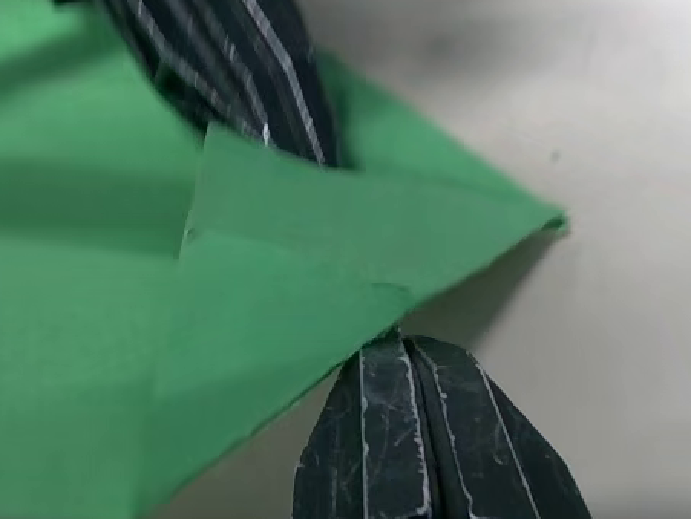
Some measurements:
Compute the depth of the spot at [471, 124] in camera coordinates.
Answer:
It's 13.6 cm away.
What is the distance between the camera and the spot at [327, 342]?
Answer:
The spot at [327, 342] sits about 9.8 cm away.
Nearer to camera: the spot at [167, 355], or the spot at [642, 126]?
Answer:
Pretty sure it's the spot at [167, 355].
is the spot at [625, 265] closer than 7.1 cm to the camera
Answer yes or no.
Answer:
No
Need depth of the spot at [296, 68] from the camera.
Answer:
I'd say 11.9 cm.
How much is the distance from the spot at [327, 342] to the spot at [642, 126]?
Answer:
My estimate is 9.4 cm.
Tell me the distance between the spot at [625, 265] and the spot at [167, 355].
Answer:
Straight line: 8.9 cm.
